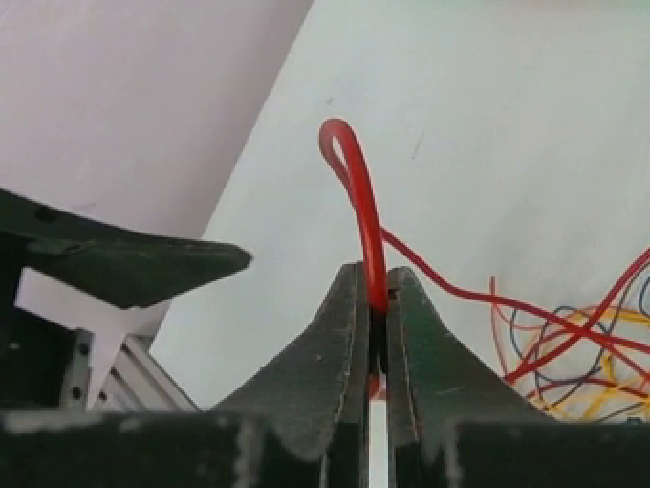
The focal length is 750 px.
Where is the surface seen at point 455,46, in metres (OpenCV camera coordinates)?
(0.113, -0.170, 0.630)

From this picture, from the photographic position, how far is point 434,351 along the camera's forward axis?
97 mm

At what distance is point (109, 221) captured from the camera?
0.817m

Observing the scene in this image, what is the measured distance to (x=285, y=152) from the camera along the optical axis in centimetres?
76.5

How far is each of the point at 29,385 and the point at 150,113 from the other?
1.732ft

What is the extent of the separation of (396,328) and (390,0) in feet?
2.141

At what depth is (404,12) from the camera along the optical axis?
69.1 cm

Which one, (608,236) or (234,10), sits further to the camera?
(234,10)

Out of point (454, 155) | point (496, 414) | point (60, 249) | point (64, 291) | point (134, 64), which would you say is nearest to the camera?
point (496, 414)

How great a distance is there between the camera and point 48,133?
29.46 inches

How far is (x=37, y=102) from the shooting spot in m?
0.730

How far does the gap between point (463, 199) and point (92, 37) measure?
15.97 inches

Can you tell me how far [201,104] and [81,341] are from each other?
0.525 metres

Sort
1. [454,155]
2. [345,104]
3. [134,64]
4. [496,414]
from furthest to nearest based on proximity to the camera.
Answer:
[134,64]
[345,104]
[454,155]
[496,414]

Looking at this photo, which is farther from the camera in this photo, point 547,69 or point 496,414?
point 547,69

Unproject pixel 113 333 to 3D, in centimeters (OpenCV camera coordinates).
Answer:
(-23.6, 10.0, 87.4)

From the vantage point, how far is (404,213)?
0.623 meters

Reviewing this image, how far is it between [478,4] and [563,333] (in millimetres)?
299

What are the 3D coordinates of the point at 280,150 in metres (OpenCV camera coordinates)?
(-0.045, -0.097, 0.772)

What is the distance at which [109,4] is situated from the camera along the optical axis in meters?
0.735

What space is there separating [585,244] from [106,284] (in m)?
0.316

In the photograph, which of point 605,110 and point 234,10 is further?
point 234,10

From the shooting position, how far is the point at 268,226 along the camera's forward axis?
0.756 m
